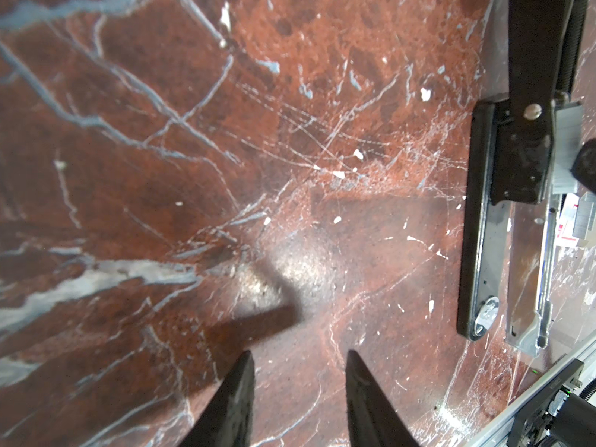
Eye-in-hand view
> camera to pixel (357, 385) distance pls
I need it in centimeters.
It's about 7.5 centimeters away.
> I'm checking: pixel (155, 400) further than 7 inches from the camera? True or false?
false
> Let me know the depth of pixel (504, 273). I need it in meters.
It's 0.187 meters away.
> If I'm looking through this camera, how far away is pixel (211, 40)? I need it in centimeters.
Roughly 6.8 centimeters from the viewpoint.
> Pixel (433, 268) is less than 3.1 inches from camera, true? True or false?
false
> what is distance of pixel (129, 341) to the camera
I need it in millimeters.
It's 78 millimeters away.
